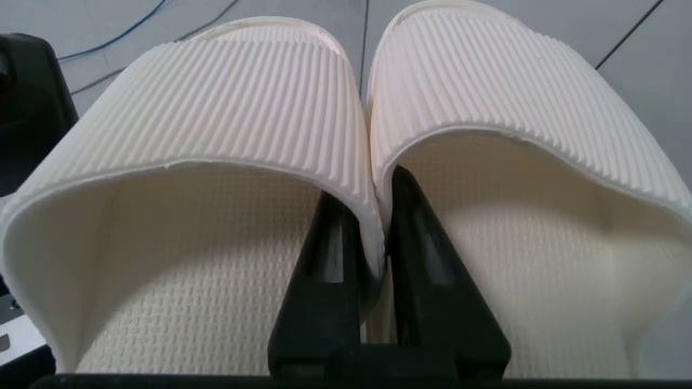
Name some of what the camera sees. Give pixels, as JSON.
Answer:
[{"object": "cream slippers", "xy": [249, 141]}]

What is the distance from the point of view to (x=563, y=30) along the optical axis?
0.822ft
